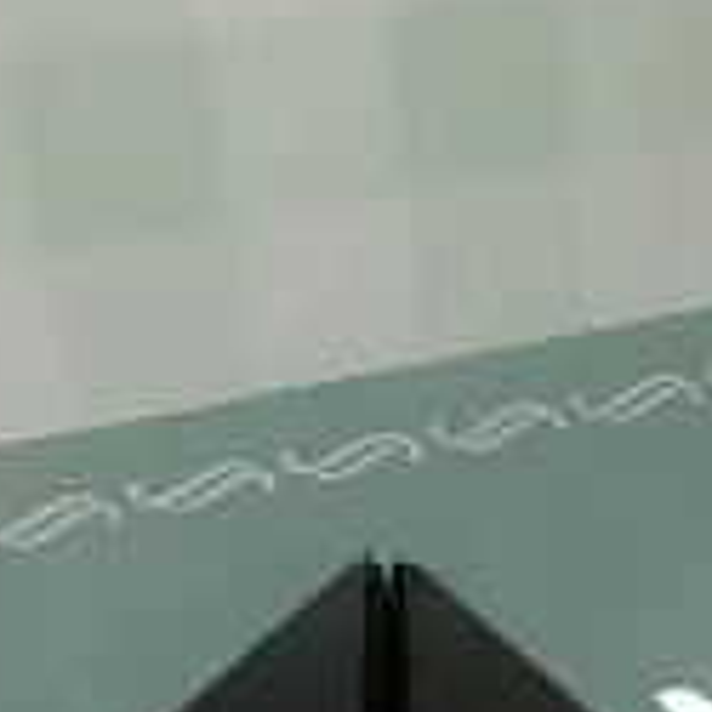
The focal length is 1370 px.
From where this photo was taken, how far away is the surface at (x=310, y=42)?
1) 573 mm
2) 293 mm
2
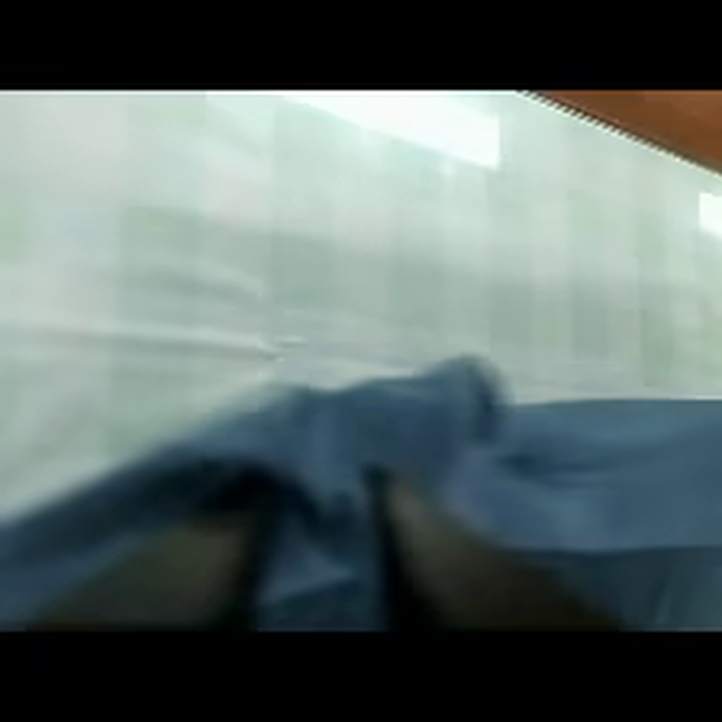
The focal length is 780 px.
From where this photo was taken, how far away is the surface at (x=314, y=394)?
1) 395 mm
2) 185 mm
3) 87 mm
1
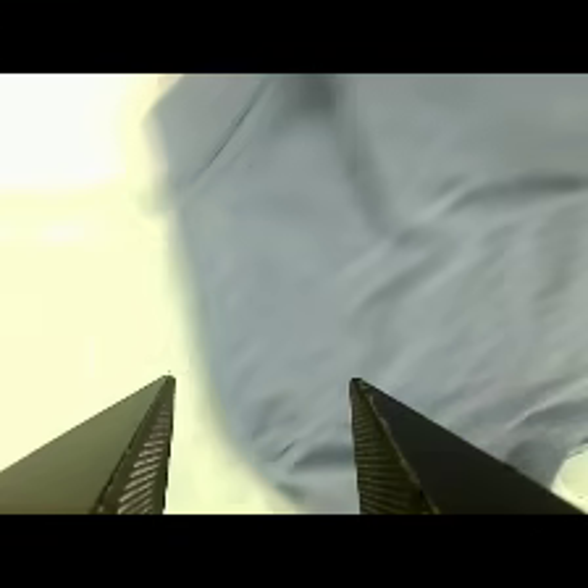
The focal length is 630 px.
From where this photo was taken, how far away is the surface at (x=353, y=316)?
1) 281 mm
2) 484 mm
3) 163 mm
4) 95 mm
1
